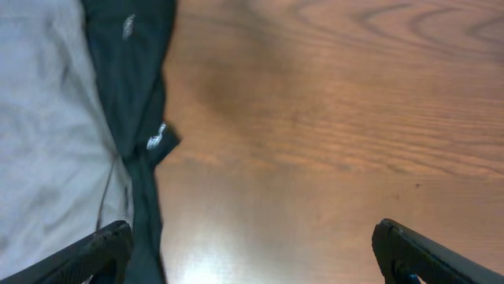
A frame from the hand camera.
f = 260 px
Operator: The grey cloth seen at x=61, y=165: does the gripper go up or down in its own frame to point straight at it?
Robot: down
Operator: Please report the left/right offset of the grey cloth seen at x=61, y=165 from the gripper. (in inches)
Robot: left: 9.2
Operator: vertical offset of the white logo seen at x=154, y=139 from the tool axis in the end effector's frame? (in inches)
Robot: down: 2.9
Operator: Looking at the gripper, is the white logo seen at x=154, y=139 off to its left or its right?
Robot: left
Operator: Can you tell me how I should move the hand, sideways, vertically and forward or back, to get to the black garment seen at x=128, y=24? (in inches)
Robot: left: 6.9, up: 2.5, forward: 12.5
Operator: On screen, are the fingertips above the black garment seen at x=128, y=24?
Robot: no
